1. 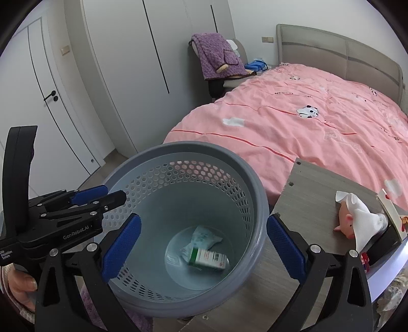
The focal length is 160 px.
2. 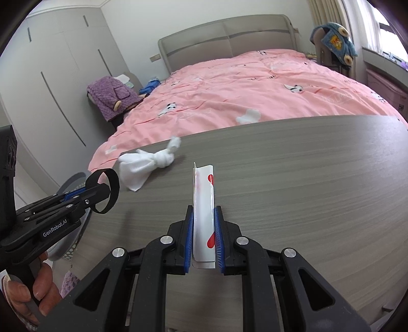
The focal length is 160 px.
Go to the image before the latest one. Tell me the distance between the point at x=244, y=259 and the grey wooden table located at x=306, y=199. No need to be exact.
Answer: approx 12 cm
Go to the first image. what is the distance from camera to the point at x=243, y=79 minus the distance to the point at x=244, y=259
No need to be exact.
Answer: 109 cm behind.
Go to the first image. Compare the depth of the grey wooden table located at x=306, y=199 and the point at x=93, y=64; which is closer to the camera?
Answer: The grey wooden table located at x=306, y=199, I think.
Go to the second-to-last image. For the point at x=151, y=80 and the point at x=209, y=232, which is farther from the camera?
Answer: The point at x=151, y=80 lies farther out.
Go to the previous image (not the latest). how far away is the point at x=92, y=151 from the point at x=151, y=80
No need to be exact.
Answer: About 97 cm apart.
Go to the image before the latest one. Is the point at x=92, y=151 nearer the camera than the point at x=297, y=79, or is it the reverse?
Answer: The point at x=297, y=79 is in front.
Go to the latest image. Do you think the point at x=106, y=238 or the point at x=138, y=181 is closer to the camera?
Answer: Looks like the point at x=106, y=238.
